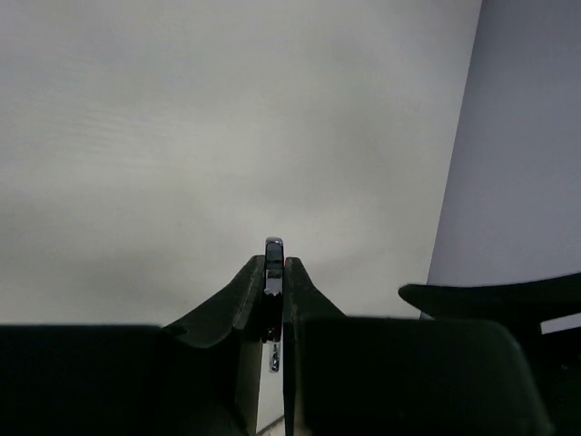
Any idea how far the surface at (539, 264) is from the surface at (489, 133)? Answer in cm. 26cm
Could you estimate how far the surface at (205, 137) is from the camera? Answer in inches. 11in
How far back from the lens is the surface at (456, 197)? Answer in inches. 29in
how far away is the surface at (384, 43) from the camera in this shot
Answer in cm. 41cm
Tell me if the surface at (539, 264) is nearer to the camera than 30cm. nope
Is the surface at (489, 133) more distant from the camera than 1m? nope
